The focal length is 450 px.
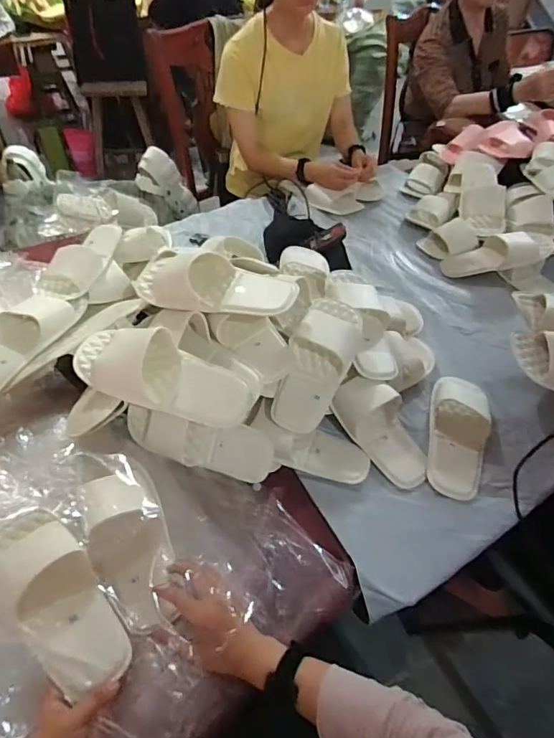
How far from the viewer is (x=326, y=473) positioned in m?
0.669

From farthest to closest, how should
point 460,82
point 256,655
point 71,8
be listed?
point 71,8 > point 460,82 > point 256,655

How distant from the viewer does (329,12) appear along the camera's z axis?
2319 mm

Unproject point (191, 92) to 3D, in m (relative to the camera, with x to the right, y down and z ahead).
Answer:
(-0.251, -0.817, 1.328)

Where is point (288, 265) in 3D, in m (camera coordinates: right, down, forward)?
(0.023, -0.197, 0.855)

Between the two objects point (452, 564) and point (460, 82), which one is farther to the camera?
point (460, 82)

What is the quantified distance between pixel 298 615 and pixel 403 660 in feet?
2.245

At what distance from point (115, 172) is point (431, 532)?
2356 millimetres

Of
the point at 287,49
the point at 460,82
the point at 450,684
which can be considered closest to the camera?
the point at 450,684

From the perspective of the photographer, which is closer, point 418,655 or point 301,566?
point 301,566

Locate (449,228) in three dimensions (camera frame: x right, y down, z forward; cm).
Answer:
(40.2, -32.8, 104.5)

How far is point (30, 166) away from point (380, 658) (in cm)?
155.0

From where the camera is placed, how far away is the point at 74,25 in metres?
1.917

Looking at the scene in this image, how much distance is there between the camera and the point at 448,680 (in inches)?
40.07

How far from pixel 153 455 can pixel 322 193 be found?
2.521ft

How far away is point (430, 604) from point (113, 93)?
2402mm

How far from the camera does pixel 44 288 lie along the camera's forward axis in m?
0.790

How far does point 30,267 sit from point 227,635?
2.328 feet

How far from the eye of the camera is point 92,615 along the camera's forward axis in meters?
0.515

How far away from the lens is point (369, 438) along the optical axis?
0.698 metres

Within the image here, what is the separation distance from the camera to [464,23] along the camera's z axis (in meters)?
1.320

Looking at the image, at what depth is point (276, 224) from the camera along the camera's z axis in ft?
3.324

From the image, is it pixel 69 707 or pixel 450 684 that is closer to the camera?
pixel 69 707
